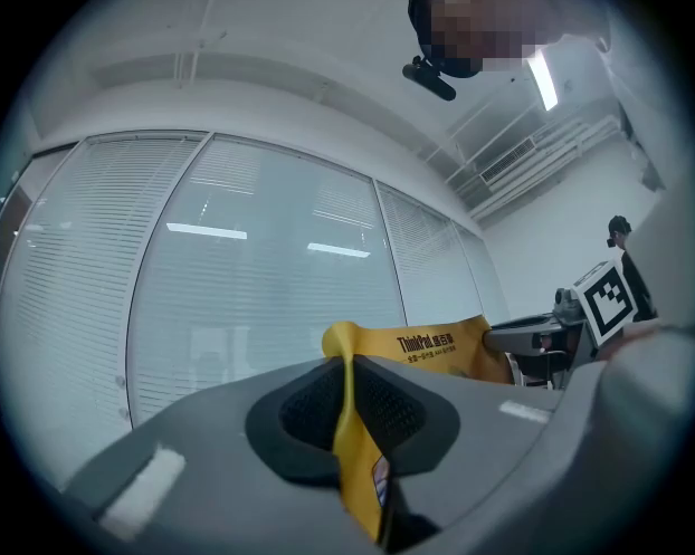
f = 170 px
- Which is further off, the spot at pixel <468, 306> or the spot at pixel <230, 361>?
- The spot at pixel <468, 306>
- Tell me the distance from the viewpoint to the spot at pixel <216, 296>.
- 17.4 in
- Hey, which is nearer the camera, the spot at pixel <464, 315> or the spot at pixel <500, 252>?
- The spot at pixel <464, 315>
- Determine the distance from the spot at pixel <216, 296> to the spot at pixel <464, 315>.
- 55.9 in
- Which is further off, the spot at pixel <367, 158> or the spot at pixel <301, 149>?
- The spot at pixel <367, 158>
